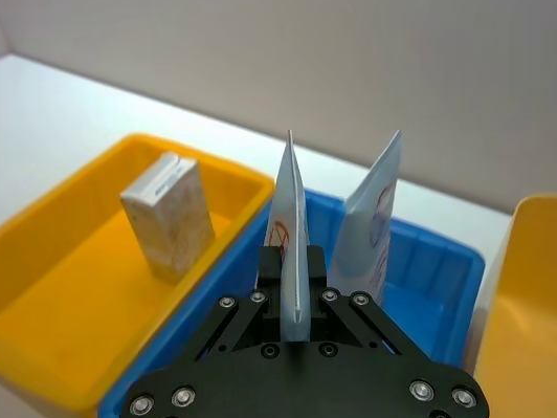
Q1. Tell me how far into the scene the pale blue tube at (371,225) sits, measured from the camera. Give it in millimetres. Just the number.
A1. 223

Q2. how far apart pixel (67,163) and the pale blue tube at (371,225)
Give it in millimetres. Just the number.
A2. 433

Q3. need distance pixel (171,395) to pixel (277,310)
Give it in millimetres. Just the number.
A3. 53

Q4. If you measured from the camera, how much farther would pixel (410,181) be than pixel (171,395), in millimetres? Just the number.
A4. 381

